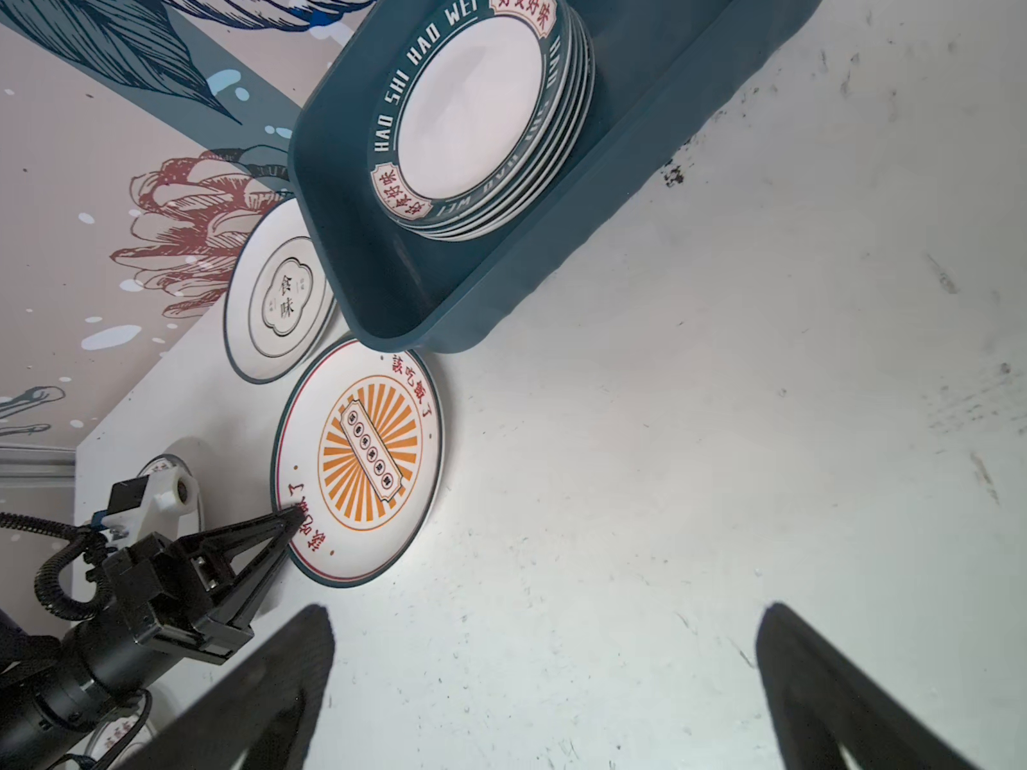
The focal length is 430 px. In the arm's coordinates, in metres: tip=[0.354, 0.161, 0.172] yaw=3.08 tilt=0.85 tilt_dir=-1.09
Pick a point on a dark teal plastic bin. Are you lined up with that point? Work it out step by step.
Dark teal plastic bin: pixel (421, 292)
Spot straight below the gripper: (691, 545)
Error right in the image ≈ -0.186 m
Error up in the image ≈ 0.166 m
Image right, in the arm's axes = (cos(yaw), sin(yaw)) = (cos(3.08), sin(3.08)) = (-0.998, 0.062)
Image up, in the arm's axes = (-sin(yaw), cos(yaw)) = (-0.062, -0.998)
Move = error right × image right + error up × image up = -0.186 × (-0.998, 0.062) + 0.166 × (-0.062, -0.998) = (0.175, -0.177) m
Target = tip + move = (0.354, 0.161) + (0.175, -0.177) = (0.529, -0.016) m
Length of the move = √(0.175² + (-0.177)²) = 0.249 m
Lined up (within 0.02 m)? 0.249 ≥ 0.02, so no
